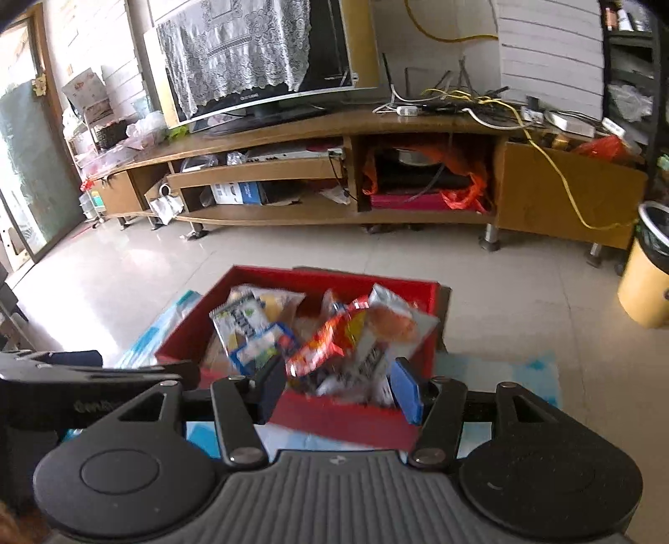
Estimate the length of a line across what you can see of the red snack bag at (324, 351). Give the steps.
Physical size ≈ 8.7 cm
Opposite edges: (299, 376), (366, 310)
Size in pixels = sqrt((366 - 299)^2 + (376 - 310)^2) = 94 px
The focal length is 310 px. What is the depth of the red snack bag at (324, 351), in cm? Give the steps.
Depth = focal length * physical size / size in pixels = 310 * 8.7 / 94 = 28.7 cm
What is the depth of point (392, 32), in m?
0.76
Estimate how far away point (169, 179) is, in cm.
99.4
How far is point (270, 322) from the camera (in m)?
0.34
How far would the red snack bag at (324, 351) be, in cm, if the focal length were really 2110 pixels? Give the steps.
Depth = focal length * physical size / size in pixels = 2110 * 8.7 / 94 = 195.3 cm
